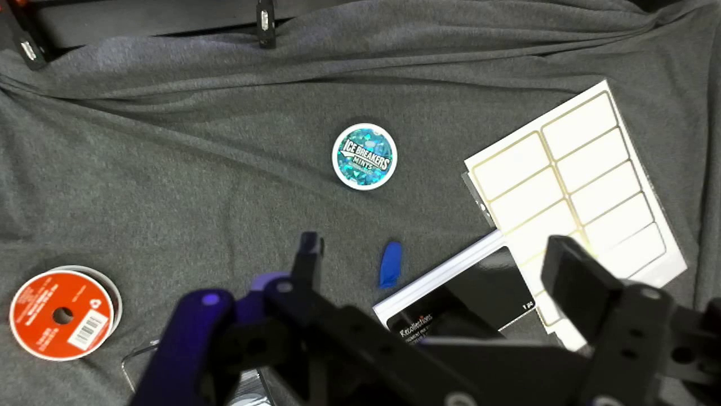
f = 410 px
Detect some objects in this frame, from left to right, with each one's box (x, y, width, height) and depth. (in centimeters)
- black clamp: [0, 0, 52, 70], 40.6 cm
- round mint container: [332, 123, 66, 68], 47.7 cm
- black and white package: [373, 231, 162, 112], 53.0 cm
- blue plastic object: [379, 241, 23, 48], 51.1 cm
- white label sheet: [465, 81, 221, 269], 54.1 cm

